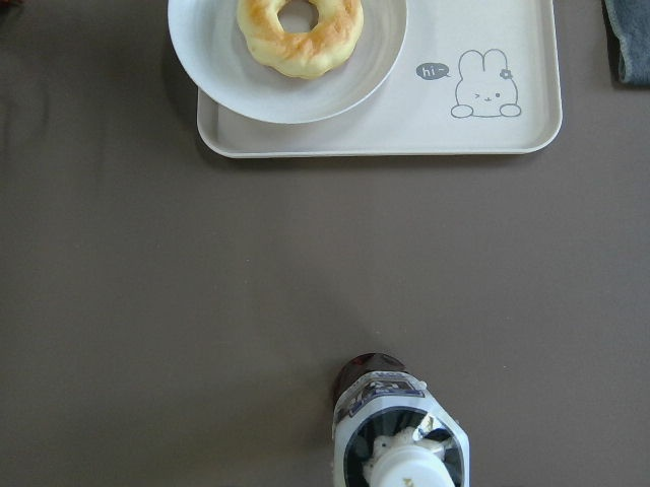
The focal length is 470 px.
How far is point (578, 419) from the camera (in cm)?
37.0
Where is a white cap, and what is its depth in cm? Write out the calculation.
Pixel: (409, 466)
Opposite edges: (375, 465), (443, 465)
Span in the image = 443 - 375 = 68 px
Real span ≈ 2.6 cm
Distance = focal length · real span / span in the image = 470 · 2.6 / 68 = 18.0 cm
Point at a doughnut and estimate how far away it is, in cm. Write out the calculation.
Pixel: (301, 55)
Opposite edges: (246, 39), (358, 39)
Span in the image = 358 - 246 = 112 px
Real span ≈ 9.3 cm
Distance = focal length · real span / span in the image = 470 · 9.3 / 112 = 39.0 cm
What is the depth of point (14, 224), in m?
0.408
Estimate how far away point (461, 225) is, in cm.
39.5
